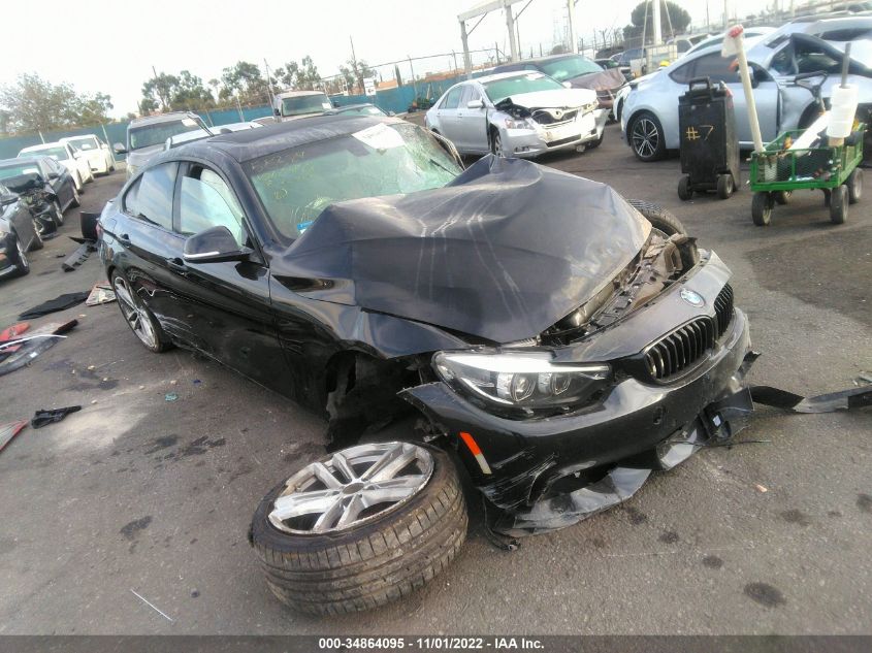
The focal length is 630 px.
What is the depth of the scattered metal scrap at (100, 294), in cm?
772.7
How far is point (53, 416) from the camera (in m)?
4.72
